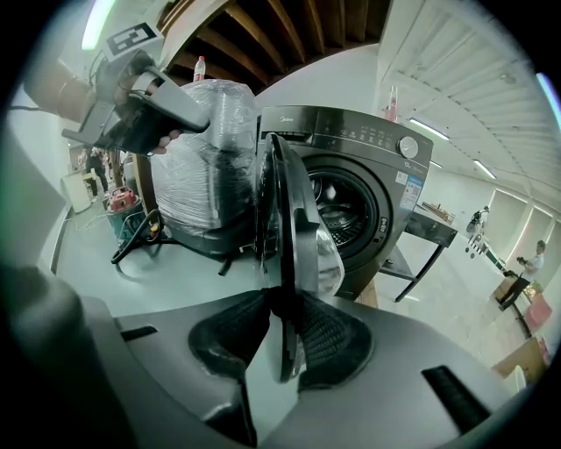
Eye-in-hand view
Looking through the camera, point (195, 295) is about 60.5 cm away.
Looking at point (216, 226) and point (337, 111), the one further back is point (216, 226).
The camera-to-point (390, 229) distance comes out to 38.6 cm.
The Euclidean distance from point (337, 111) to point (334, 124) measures 4.2 cm.
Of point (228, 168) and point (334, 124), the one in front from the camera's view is point (334, 124).
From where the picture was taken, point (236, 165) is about 70.9 cm away.
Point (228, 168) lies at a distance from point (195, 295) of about 72.1 cm.
